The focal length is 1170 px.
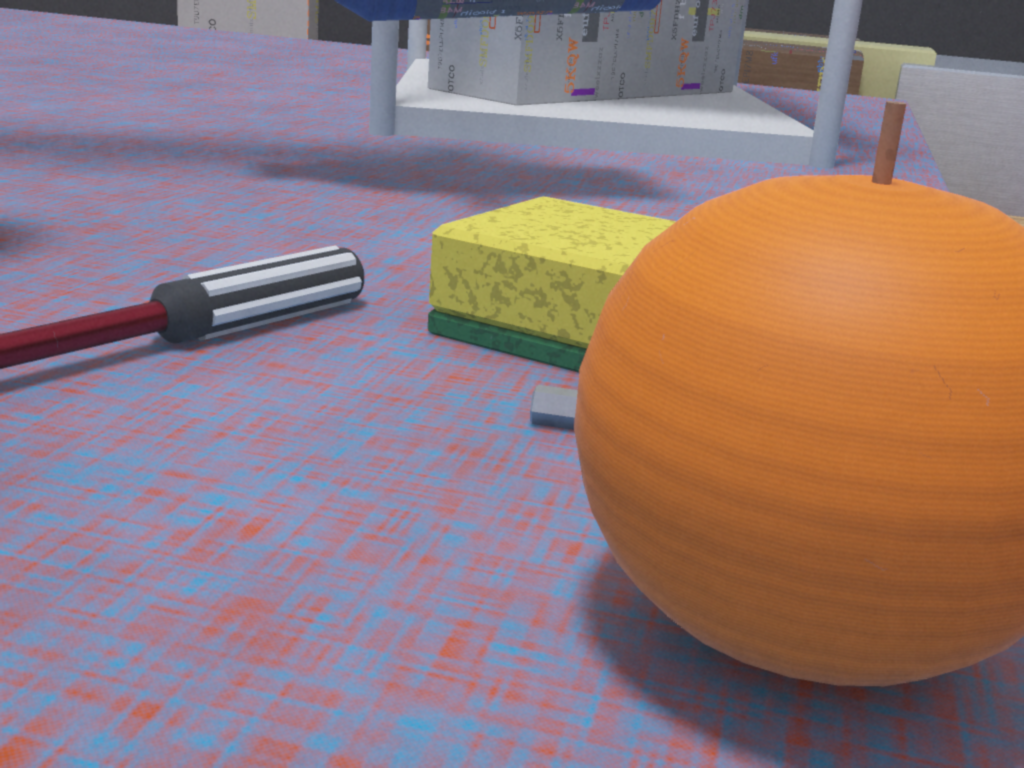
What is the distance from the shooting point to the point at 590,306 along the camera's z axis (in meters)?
0.265

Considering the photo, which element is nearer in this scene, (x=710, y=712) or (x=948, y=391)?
(x=948, y=391)

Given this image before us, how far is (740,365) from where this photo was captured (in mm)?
132

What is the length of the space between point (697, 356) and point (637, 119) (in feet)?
1.593

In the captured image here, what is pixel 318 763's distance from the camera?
138 millimetres

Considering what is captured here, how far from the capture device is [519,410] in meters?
0.248

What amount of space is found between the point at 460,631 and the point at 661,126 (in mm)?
458

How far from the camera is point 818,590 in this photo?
13.2 cm

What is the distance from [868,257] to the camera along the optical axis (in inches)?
5.24

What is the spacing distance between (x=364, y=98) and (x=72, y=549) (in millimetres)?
565

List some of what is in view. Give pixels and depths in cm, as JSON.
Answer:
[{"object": "screwdriver", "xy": [204, 305], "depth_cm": 26.6}]

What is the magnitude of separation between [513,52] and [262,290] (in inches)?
14.45

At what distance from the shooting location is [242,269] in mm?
281

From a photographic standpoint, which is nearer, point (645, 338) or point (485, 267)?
point (645, 338)

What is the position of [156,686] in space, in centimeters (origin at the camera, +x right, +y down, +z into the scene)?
(-4.5, 3.9, 14.9)

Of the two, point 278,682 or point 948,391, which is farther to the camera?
point 278,682

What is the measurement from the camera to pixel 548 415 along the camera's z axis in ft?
0.780

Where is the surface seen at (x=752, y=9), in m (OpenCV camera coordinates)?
(0.622, -0.968, 3.014)
